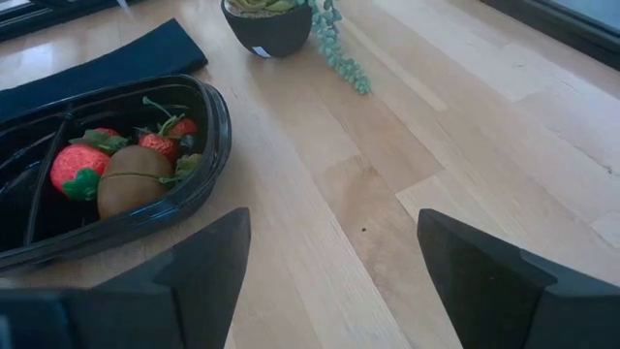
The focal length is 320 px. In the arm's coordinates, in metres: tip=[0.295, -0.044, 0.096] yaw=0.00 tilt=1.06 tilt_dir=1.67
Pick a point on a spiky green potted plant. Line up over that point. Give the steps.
Spiky green potted plant: at (272, 23)
Where the gripper would land: (354, 317)
Error right in the image ≈ -0.053 m
Error up in the image ≈ 0.255 m
Image right, in the arm's axes = (cos(yaw), sin(yaw)) = (cos(0.00), sin(0.00)) = (1.000, 0.000)
Image up, in the arm's axes = (-sin(yaw), cos(yaw)) = (0.000, 1.000)
Move = error right × image right + error up × image up = -0.053 × (1.000, 0.000) + 0.255 × (0.000, 1.000) = (-0.053, 0.255) m
Target = tip + move = (0.295, -0.044) + (-0.053, 0.255) = (0.242, 0.211) m
Length of the move = √((-0.053)² + 0.255²) = 0.260 m
Already lined up (within 0.02 m)? 0.260 ≥ 0.02, so no
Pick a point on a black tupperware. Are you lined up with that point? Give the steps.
Black tupperware: at (52, 226)
Where the gripper would land: (354, 317)
Error right in the image ≈ -0.208 m
Error up in the image ≈ 0.058 m
Image right, in the arm's axes = (cos(yaw), sin(yaw)) = (cos(0.00), sin(0.00)) = (1.000, 0.000)
Image up, in the arm's axes = (-sin(yaw), cos(yaw)) = (0.000, 1.000)
Move = error right × image right + error up × image up = -0.208 × (1.000, 0.000) + 0.058 × (0.000, 1.000) = (-0.208, 0.058) m
Target = tip + move = (0.295, -0.044) + (-0.208, 0.058) = (0.087, 0.014) m
Length of the move = √((-0.208)² + 0.058²) = 0.216 m
Lined up (within 0.02 m)? 0.216 ≥ 0.02, so no
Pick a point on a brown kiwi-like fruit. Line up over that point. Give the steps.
Brown kiwi-like fruit: at (132, 188)
Where the gripper would land: (354, 317)
Error right in the image ≈ -0.149 m
Error up in the image ≈ 0.080 m
Image right, in the arm's axes = (cos(yaw), sin(yaw)) = (cos(0.00), sin(0.00)) = (1.000, 0.000)
Image up, in the arm's axes = (-sin(yaw), cos(yaw)) = (0.000, 1.000)
Move = error right × image right + error up × image up = -0.149 × (1.000, 0.000) + 0.080 × (0.000, 1.000) = (-0.149, 0.080) m
Target = tip + move = (0.295, -0.044) + (-0.149, 0.080) = (0.146, 0.036) m
Length of the move = √((-0.149)² + 0.080²) = 0.169 m
Already lined up (within 0.02 m)? 0.169 ≥ 0.02, so no
